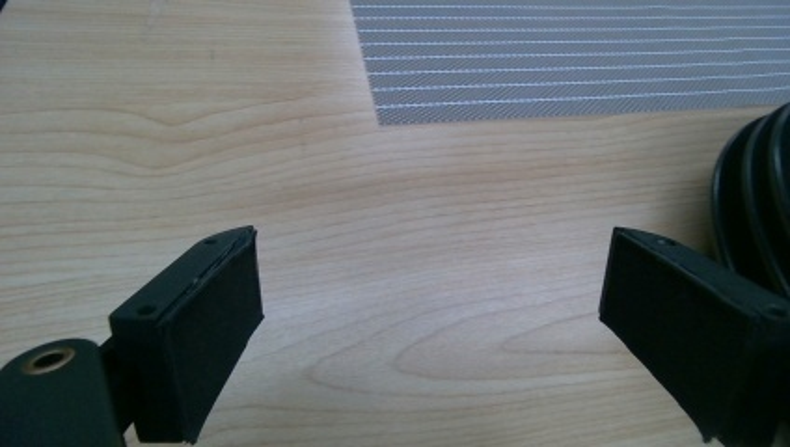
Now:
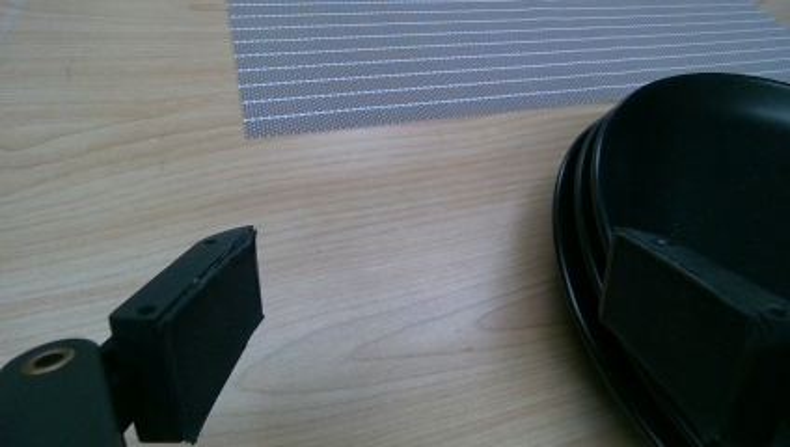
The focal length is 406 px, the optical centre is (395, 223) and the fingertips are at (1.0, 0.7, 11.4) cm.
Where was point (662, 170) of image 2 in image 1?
out of view
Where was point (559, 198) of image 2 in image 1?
[718, 200]
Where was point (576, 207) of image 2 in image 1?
[747, 210]
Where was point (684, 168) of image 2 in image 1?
out of view
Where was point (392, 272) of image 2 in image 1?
[533, 267]
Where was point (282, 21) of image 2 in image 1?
[402, 12]
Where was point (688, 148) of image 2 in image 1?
out of view
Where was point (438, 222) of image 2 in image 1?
[575, 220]
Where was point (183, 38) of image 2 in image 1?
[311, 25]
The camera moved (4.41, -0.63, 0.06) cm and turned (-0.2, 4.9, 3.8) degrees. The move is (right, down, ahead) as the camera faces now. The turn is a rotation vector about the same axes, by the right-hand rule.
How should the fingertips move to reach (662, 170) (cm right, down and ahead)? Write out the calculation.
Same point in image 1: out of view, so can't triangulate
Depth by eye ≈ 18.9 cm
Right of the camera ≈ 12.6 cm
Down from the camera ≈ -2.5 cm
From the fingertips = (right, down, depth) − fingertips = (12.6, -2.5, 18.9) − (1.0, 0.7, 11.4) = (11.6, -3.2, 7.5) cm
Between the fingers? no
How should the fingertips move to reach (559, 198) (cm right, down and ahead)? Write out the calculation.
Same point in image 1: (718, 200)
Lens distortion: small
Without the rotation = (718, 200) rotated by (0.2, -4.9, -3.8) degrees = (663, 181)
Shift in x = 663 − 559 = 104 px
Pixels from centre = 663 − 395 = 268 px
Depth = (focal length × move right − pixels from centre × move ahead) / shift = (406 × 4.41 − 268 × 0.06) / 104 = (1790.46 − 16.08) / 104 = 1774.38 / 104 = 17.1 cm
Right of the camera = (x − centre x) × depth / focal length = (559 − 395) × 17.1 / 406 = 6.9 cm
Down from the camera = (y − centre y) × depth / focal length = (198 − 223) × 17.1 / 406 = -1.1 cm
From the fingertips = (right, down, depth) − fingertips = (6.9, -1.1, 17.1) − (1.0, 0.7, 11.4) = (5.9, -1.8, 5.7) cm
Between the fingers? no
